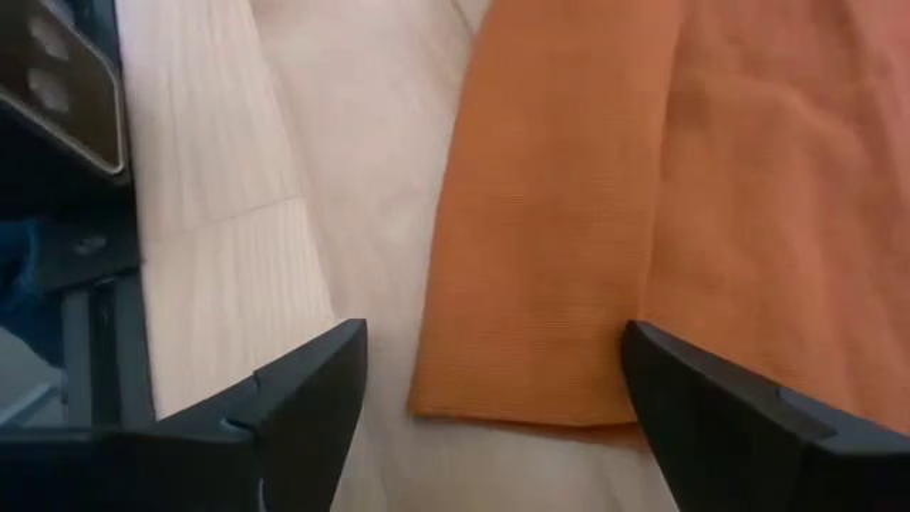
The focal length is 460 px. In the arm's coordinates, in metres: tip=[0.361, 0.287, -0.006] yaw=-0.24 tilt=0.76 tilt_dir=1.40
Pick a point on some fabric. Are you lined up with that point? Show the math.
Fabric: pixel (677, 184)
Where the gripper would land if it went straight down: (500, 337)
Offset right in the picture ≈ 0.051 m
Offset up in the picture ≈ 0.044 m
Picture right, in the arm's axes = (cos(yaw), sin(yaw)) = (cos(-0.24), sin(-0.24)) = (0.971, -0.238)
Picture up, in the arm's axes = (-sin(yaw), cos(yaw)) = (0.238, 0.971)
Move = offset right · picture right + offset up · picture up = 0.051 · (0.971, -0.238) + 0.044 · (0.238, 0.971) = (0.060, 0.031) m
Target = tip + move = (0.361, 0.287) + (0.060, 0.031) = (0.421, 0.318) m
Distance to move = √(0.060² + 0.031²) = 0.068 m
Lined up (within 0.02 m)? 0.068 ≥ 0.02, so no
